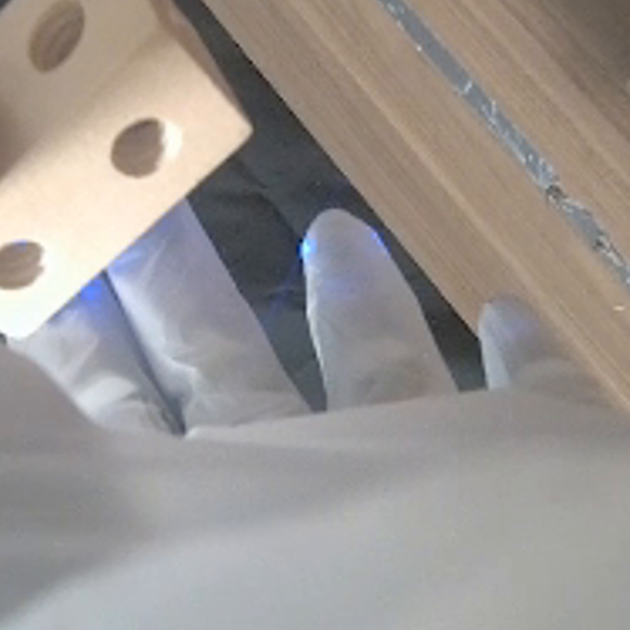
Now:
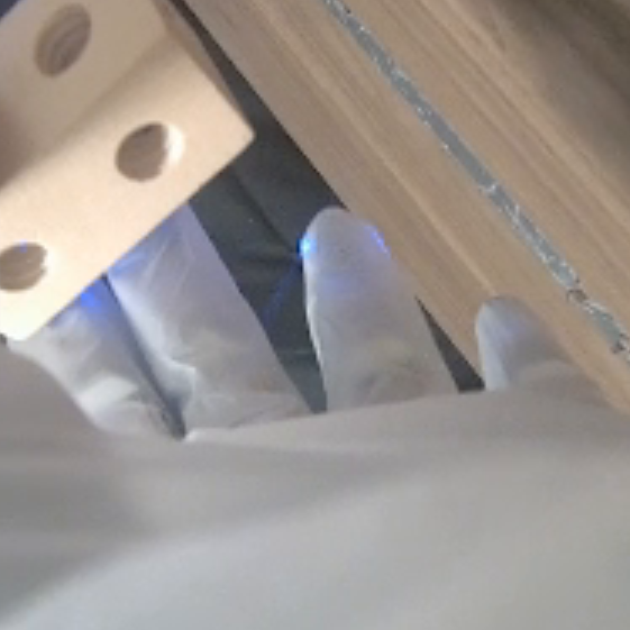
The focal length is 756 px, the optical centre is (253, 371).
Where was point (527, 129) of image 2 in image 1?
[507, 12]
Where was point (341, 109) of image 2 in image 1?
[310, 25]
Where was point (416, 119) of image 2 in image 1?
[389, 22]
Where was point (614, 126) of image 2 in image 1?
out of view
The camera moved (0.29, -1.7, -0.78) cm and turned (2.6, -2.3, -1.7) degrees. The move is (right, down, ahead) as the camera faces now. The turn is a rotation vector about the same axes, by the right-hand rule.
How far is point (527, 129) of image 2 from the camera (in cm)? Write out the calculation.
In image 1: (507, 12)
Lens distortion: small, but non-square pixels can throw off triangulation
Depth ≈ 23.2 cm
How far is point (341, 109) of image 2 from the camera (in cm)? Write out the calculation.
In image 1: (310, 25)
Lens distortion: small, but non-square pixels can throw off triangulation
Depth ≈ 40.3 cm
